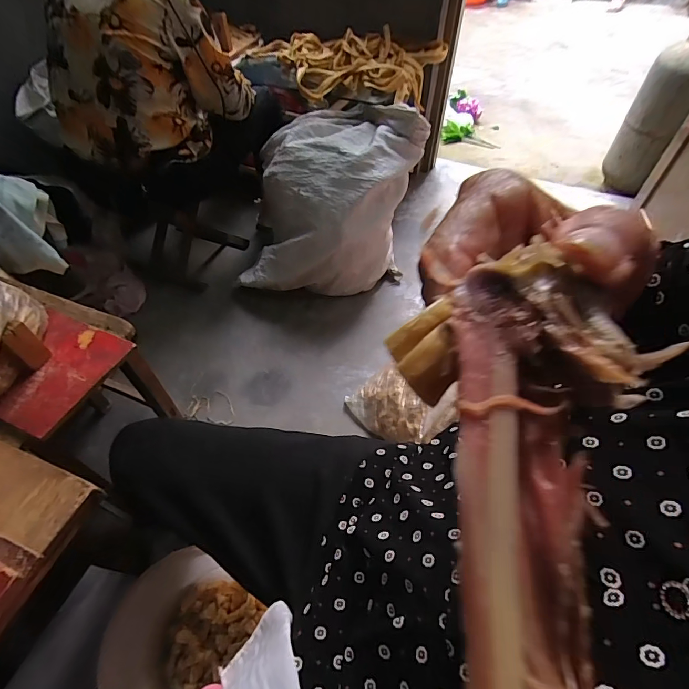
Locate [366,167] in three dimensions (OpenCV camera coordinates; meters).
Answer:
(0.057, -0.462, 1.016)

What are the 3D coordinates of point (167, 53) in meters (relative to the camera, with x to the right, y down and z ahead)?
(-0.399, -0.654, 0.869)

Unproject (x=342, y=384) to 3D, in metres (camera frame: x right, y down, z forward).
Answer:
(-0.005, 0.110, 1.071)

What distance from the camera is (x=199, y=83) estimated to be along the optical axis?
3.130 feet

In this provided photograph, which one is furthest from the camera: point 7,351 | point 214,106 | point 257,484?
point 214,106

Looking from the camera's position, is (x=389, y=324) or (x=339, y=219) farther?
(x=389, y=324)

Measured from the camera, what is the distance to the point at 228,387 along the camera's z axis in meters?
1.05

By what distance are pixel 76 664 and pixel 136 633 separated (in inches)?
9.95

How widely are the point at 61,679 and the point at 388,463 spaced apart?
783 mm

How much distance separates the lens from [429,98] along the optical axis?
1511mm

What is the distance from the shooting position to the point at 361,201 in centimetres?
103.1

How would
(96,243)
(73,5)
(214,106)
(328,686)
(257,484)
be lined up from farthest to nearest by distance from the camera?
(96,243) > (214,106) > (73,5) > (257,484) > (328,686)

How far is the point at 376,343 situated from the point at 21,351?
83.0 centimetres

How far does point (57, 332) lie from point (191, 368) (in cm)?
50.9

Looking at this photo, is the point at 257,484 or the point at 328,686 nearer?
the point at 328,686

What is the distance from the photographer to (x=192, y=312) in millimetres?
1211

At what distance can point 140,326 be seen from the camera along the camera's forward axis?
3.842 feet

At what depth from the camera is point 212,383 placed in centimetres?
105.7

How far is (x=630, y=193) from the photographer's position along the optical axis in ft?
5.30

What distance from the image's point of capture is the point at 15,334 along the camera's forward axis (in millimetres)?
497

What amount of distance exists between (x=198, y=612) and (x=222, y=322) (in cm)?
75.0

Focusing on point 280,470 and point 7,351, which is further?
point 7,351

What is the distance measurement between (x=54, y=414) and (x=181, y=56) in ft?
2.80
